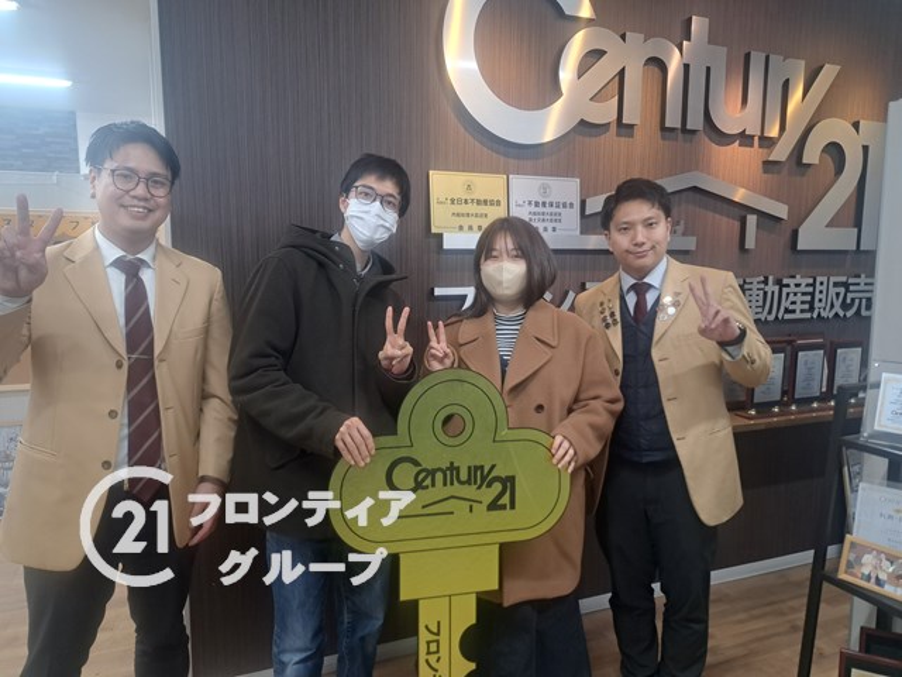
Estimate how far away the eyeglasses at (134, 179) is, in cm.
138.2
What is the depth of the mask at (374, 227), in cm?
144.3
